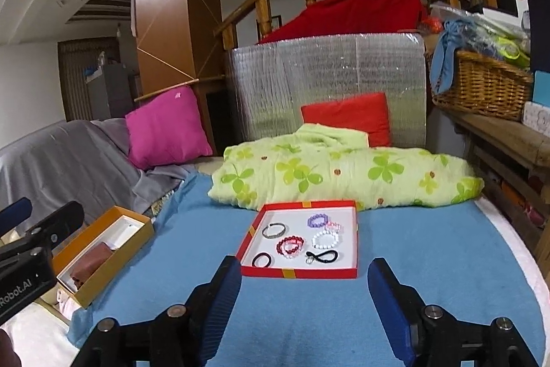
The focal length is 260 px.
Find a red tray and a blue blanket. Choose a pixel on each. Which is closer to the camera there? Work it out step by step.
Red tray: pixel (304, 273), depth ≈ 49.9 cm
Blue blanket: pixel (319, 321), depth ≈ 41.0 cm
Depths: 41.0 < 49.9
Closer to the camera: blue blanket
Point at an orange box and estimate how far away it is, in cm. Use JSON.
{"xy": [102, 257], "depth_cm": 55.1}
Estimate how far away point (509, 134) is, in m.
0.496
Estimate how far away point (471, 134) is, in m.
1.073
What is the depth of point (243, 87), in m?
1.245
